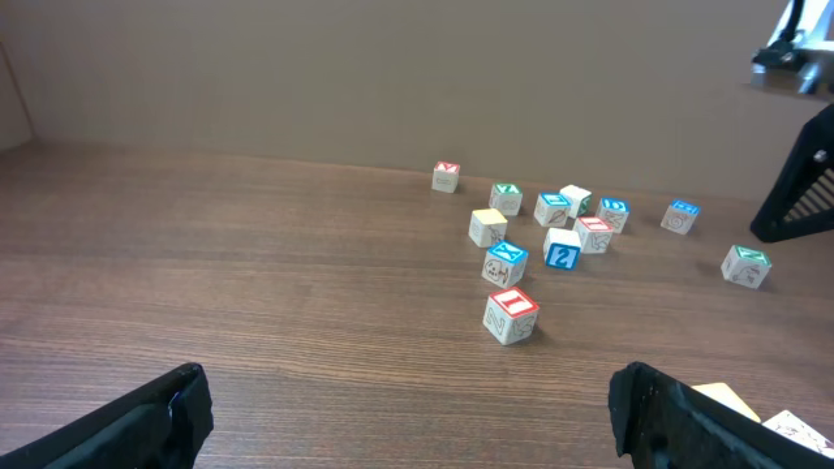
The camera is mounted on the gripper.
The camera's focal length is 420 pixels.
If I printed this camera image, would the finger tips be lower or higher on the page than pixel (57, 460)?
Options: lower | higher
higher

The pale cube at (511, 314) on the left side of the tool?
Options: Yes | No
No

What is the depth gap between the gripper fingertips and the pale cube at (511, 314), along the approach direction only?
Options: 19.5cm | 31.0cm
19.5cm

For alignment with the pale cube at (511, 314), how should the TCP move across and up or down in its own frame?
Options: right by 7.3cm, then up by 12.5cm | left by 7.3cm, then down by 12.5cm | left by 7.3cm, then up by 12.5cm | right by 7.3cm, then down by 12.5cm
right by 7.3cm, then down by 12.5cm

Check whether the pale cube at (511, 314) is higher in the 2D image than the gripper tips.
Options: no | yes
yes

